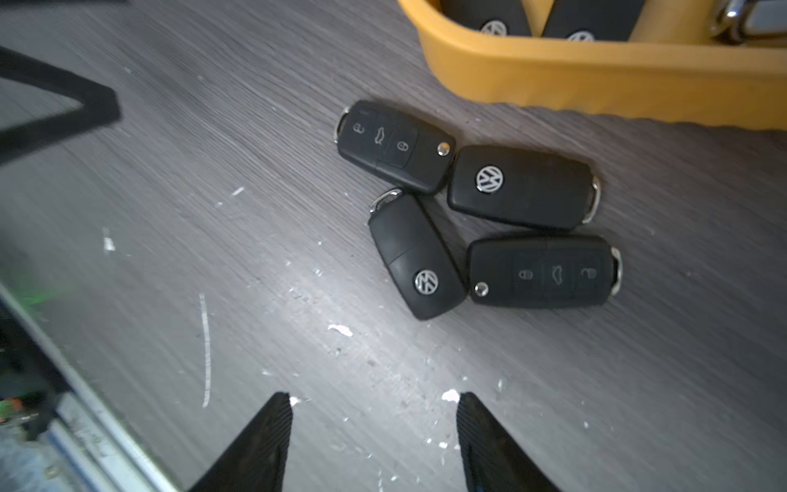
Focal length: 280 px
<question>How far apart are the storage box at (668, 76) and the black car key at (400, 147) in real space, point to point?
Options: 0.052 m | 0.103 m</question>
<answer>0.103 m</answer>
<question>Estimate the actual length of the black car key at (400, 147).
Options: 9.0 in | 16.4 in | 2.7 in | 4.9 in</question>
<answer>2.7 in</answer>
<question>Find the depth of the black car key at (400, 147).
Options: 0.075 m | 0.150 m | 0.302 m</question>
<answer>0.150 m</answer>
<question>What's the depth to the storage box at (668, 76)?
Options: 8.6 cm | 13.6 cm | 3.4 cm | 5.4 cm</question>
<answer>8.6 cm</answer>
